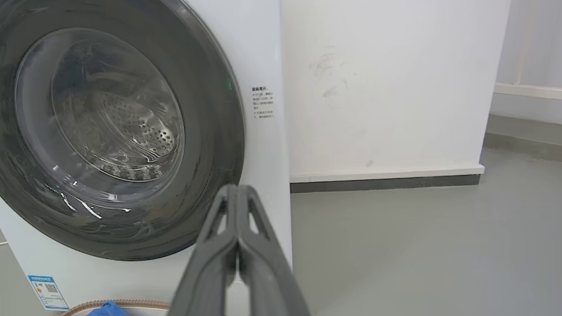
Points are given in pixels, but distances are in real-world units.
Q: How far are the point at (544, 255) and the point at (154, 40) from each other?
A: 1013 mm
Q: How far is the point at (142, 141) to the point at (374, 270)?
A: 646 mm
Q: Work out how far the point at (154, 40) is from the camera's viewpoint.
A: 387 mm
